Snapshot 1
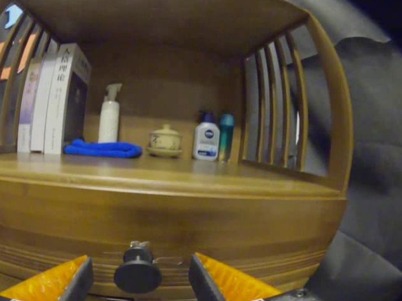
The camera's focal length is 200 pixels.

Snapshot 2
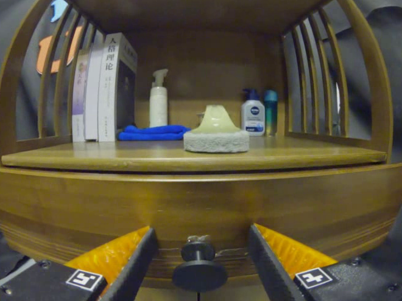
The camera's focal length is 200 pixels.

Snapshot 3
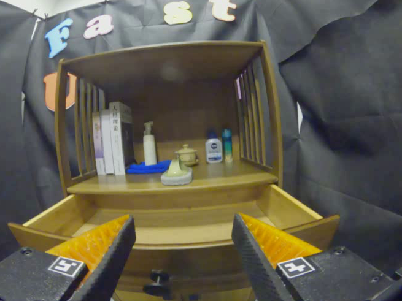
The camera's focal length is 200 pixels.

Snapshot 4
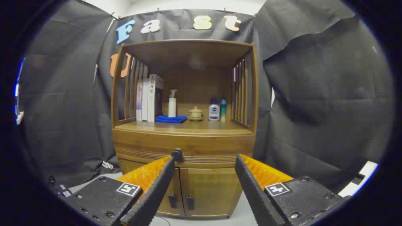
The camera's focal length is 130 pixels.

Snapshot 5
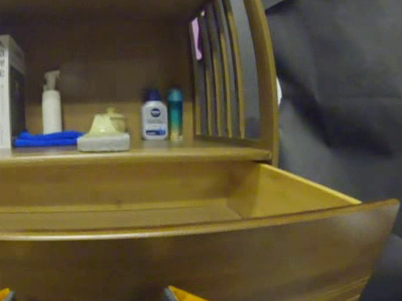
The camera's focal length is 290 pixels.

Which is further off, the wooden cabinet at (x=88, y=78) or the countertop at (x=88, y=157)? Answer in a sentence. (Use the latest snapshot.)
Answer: The wooden cabinet is farther.
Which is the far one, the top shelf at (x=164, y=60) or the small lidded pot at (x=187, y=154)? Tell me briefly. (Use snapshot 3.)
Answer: The small lidded pot, I'd say.
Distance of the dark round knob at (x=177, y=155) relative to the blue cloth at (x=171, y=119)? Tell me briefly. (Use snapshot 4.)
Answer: Looks like 11.0 inches.
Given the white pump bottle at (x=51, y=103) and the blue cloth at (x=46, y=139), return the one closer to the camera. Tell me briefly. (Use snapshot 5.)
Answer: The blue cloth.
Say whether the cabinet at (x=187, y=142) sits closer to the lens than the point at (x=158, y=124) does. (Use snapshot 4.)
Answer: Yes.
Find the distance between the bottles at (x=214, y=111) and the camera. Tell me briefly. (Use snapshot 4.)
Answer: About 29.4 inches.
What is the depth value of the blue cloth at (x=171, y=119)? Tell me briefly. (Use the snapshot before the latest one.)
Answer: Close to 25.2 inches.
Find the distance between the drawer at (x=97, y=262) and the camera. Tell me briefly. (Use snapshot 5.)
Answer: Around 5.1 inches.
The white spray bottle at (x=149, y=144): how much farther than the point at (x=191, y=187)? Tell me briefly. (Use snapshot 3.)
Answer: 10.9 inches.
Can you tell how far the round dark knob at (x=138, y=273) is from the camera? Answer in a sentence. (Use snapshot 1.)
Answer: It's roughly 4.7 inches from the lens.
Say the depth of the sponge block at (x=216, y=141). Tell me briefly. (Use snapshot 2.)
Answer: About 7.7 inches.
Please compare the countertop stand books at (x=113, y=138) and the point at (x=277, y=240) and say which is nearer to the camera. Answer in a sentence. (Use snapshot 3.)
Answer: The point at (x=277, y=240) is nearer.
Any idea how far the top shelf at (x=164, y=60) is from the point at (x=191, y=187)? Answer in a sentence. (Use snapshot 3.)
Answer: They're about 16.3 inches apart.
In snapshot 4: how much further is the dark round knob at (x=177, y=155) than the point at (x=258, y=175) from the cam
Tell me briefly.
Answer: By about 12.1 inches.
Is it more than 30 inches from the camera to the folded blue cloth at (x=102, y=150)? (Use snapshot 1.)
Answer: No.
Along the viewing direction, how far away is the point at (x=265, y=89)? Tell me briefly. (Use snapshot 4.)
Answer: Depth: 40.8 inches.
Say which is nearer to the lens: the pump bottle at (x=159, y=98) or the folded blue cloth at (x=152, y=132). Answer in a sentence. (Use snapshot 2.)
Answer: It looks like the folded blue cloth is nearer.
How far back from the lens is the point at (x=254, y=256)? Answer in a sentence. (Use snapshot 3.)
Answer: The point at (x=254, y=256) sits about 3.7 inches away.
